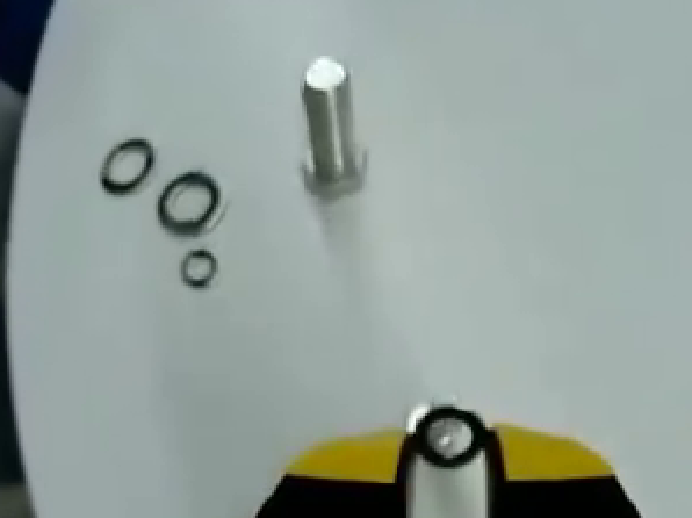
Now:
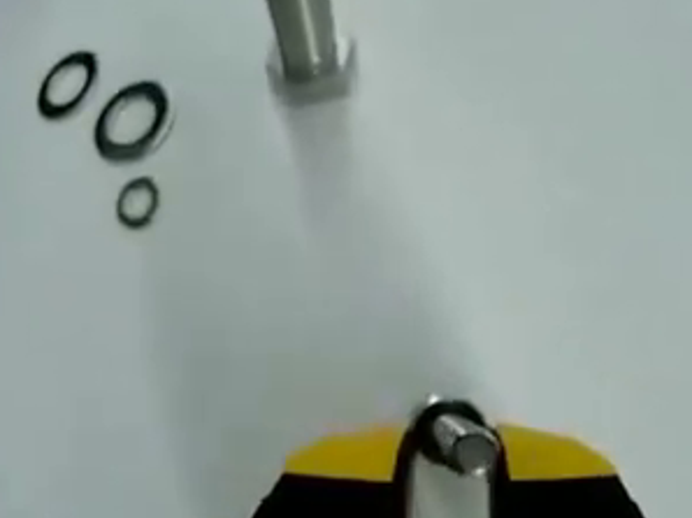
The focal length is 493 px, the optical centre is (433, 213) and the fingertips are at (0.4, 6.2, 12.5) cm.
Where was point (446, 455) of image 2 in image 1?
[444, 457]
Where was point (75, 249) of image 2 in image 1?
[142, 304]
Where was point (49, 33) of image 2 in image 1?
[104, 117]
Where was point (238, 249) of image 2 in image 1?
[283, 307]
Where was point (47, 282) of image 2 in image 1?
[118, 328]
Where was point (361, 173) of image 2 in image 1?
[376, 252]
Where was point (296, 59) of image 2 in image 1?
[325, 164]
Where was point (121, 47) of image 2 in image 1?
[174, 138]
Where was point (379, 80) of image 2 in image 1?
[387, 163]
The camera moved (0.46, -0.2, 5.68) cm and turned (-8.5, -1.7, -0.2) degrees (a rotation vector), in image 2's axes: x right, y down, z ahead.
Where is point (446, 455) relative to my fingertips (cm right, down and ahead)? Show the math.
In image 1: (444, 457)
Lens distortion: significant, but it mostly cancels in the depth
With the camera's turn undone = (444, 457) rotated by (8.5, 1.7, 0.2) degrees = (457, 372)
Shift in y = 372 - 455 = -83 px
Pixels from centre = 372 - 213 = 159 px
Depth = (focal length * move down - pixels from centre * move ahead) / shift = (493 * (-0.2) - 159 * 5.68) / (-83) = (-98.6 - 903.12) / (-83) = -1001.72 / (-83) = 12.1 cm
Right of the camera ≈ 0.3 cm
Down from the camera ≈ 6.6 cm
From the fingertips = (right, down, depth) - fingertips = (0.3, 6.6, 12.1) - (0.4, 6.2, 12.5) = (-0.1, 0.4, -0.4) cm
Between the fingers? yes
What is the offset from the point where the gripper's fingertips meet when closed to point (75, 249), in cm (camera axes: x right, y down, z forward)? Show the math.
In image 1: (142, 304)
Lens distortion: too large to triangulate
Depth by eye ≈ 14.4 cm
Right of the camera ≈ -13.0 cm
Down from the camera ≈ 1.3 cm
From the fingertips = (right, down, depth) - fingertips = (-13.0, 1.3, 14.4) - (0.4, 6.2, 12.5) = (-13.4, -4.9, 1.9) cm
Between the fingers? no
